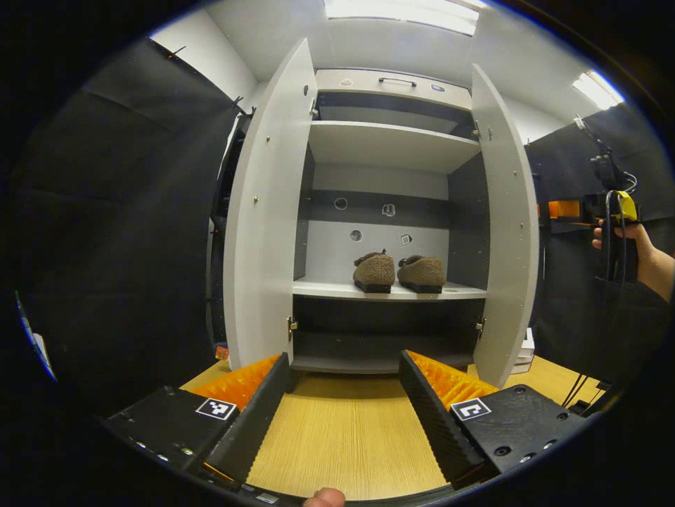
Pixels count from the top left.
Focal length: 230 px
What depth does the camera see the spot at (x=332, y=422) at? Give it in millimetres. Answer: Around 364 millimetres.
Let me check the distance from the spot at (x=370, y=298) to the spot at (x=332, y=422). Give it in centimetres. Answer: Estimated: 34.5 centimetres.
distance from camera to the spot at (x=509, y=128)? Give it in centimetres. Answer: Roughly 32.2 centimetres from the viewpoint.
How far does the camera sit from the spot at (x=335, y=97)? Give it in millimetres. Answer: The spot at (x=335, y=97) sits about 538 millimetres away.
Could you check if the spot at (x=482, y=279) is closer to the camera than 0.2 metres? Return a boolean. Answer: false
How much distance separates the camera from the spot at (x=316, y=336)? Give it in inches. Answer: About 25.8 inches.
